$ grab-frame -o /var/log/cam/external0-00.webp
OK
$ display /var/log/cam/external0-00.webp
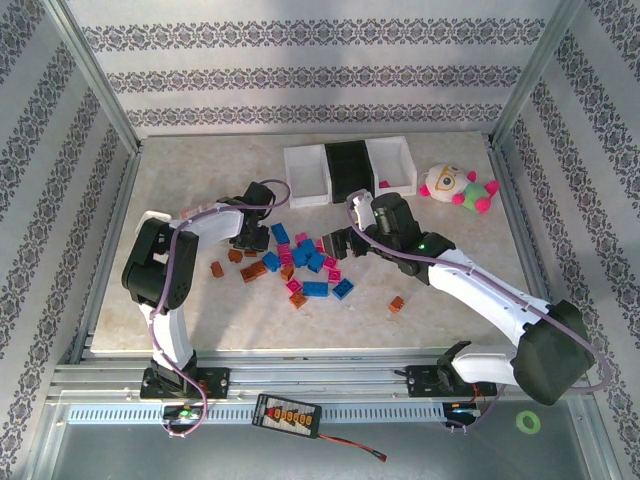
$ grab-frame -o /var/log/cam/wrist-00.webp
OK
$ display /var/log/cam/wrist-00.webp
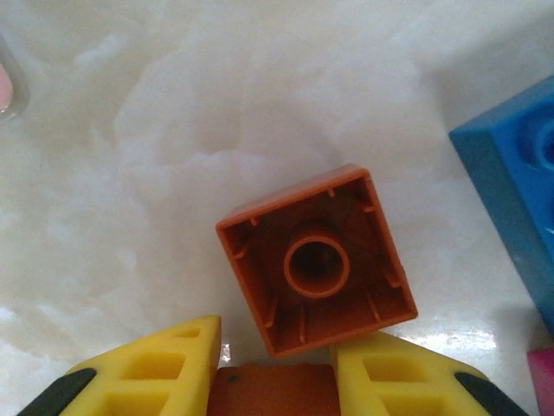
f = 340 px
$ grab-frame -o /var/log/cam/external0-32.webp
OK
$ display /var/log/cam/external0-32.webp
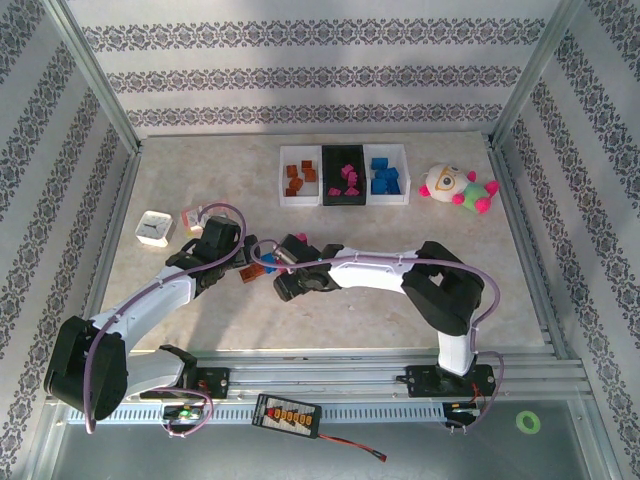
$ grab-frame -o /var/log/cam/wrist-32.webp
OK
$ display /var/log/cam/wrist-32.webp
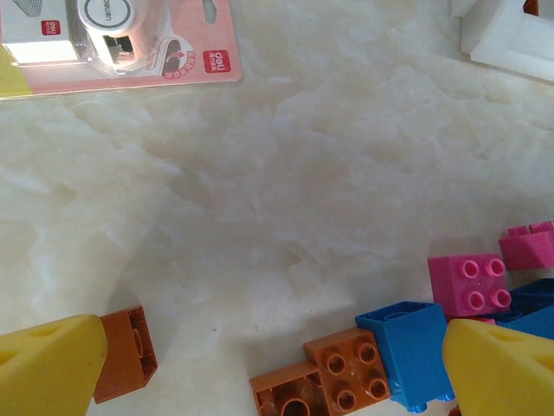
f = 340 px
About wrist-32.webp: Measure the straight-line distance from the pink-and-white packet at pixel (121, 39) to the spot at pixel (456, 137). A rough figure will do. approx. 21 cm
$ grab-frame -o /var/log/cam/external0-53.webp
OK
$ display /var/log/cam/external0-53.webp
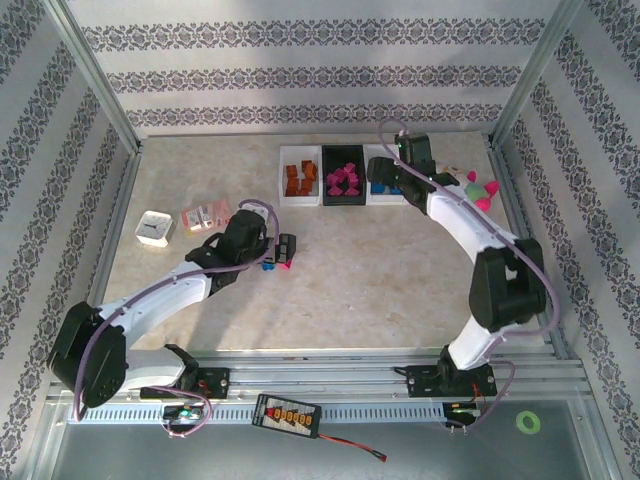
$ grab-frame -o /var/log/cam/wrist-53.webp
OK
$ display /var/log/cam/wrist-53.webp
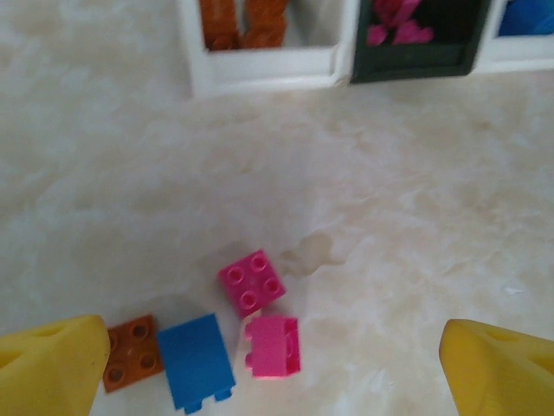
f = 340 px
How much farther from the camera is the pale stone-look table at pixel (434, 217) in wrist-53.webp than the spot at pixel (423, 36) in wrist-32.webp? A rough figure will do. 4 cm
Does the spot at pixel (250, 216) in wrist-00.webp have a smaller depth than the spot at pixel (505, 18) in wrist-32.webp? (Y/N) Y
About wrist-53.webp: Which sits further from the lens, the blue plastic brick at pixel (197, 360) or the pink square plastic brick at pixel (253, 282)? the pink square plastic brick
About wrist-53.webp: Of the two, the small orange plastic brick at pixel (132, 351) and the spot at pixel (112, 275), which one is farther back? the spot at pixel (112, 275)
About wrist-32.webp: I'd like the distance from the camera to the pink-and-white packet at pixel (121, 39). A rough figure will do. approx. 17 cm
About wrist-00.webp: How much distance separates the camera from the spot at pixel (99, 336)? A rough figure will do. approx. 10 cm
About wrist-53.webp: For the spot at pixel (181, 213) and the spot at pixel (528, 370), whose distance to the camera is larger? the spot at pixel (181, 213)
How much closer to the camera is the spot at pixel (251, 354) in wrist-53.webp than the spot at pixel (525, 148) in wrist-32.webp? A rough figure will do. 4 cm
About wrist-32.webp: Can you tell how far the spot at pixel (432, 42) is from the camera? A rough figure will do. approx. 23 cm
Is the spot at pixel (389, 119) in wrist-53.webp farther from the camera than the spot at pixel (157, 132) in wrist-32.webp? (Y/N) Y
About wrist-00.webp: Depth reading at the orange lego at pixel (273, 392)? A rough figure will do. approx. 8 cm
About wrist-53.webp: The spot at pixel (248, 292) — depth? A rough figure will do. approx. 20 cm
